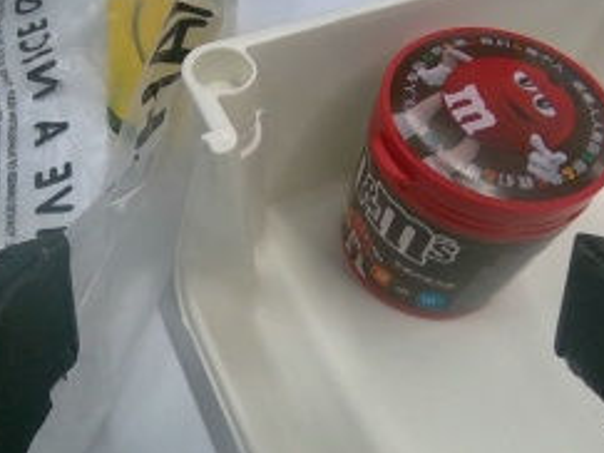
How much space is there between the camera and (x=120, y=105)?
21.7cm

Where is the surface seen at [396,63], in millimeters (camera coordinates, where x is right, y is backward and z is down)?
(26, -152, -45)

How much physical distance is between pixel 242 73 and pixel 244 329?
0.085m

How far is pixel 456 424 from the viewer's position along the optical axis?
176mm

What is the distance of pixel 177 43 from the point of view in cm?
18.7

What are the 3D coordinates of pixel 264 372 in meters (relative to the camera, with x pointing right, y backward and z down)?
(-0.012, -0.175, 0.047)

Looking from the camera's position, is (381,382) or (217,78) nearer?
(217,78)

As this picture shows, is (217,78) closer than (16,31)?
Yes

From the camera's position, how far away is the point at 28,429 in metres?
0.070

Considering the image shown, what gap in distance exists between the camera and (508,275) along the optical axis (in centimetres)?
16.7

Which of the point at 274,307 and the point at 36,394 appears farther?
the point at 274,307

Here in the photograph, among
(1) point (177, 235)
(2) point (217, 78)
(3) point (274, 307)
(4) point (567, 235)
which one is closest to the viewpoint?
(2) point (217, 78)

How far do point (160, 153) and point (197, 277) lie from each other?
3.8cm

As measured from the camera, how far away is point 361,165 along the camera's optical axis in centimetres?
16.7

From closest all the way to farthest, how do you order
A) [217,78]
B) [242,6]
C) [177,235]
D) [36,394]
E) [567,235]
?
[36,394] < [217,78] < [177,235] < [567,235] < [242,6]

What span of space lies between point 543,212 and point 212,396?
11.0 cm

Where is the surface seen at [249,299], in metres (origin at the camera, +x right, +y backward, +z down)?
(-0.018, -0.186, 0.025)

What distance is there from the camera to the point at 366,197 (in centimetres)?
16.6

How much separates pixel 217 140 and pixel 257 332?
0.081 m

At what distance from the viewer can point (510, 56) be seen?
0.155 meters

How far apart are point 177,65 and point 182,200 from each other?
0.170 feet

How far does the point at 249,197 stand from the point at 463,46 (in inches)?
3.03

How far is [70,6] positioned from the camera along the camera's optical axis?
24.4 centimetres
